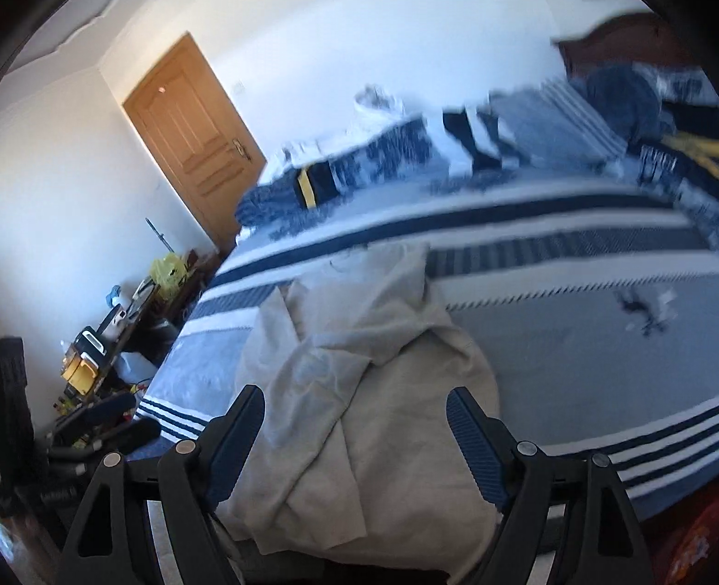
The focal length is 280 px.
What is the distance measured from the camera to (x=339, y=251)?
74.3 centimetres

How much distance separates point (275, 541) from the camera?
27.1 cm

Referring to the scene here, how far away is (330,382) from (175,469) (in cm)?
34.1

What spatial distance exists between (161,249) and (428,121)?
2275 millimetres

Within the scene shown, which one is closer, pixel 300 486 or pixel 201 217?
pixel 300 486

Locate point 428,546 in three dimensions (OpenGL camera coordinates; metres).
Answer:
(0.078, -0.277, -0.211)

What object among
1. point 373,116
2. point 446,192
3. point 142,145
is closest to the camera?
point 446,192

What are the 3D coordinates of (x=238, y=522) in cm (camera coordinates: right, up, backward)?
(-19.0, -35.6, -30.4)

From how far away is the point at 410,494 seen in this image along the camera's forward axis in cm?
25.7

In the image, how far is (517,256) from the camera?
1.553ft

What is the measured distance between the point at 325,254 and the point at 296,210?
475 mm

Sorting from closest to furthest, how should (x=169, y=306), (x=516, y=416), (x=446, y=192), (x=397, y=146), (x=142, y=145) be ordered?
1. (x=516, y=416)
2. (x=446, y=192)
3. (x=397, y=146)
4. (x=169, y=306)
5. (x=142, y=145)

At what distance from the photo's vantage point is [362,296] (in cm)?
54.5

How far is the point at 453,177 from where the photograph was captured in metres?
0.82

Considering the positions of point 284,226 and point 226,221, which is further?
point 226,221

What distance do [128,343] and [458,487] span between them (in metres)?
1.82

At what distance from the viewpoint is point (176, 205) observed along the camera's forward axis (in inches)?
87.33

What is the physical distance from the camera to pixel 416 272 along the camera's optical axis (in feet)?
1.55

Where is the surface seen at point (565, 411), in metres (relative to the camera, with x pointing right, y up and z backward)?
(0.253, -0.140, -0.257)

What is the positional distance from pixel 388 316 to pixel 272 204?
90.6cm

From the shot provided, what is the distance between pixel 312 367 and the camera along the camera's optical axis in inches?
16.30

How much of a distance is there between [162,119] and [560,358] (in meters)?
2.91
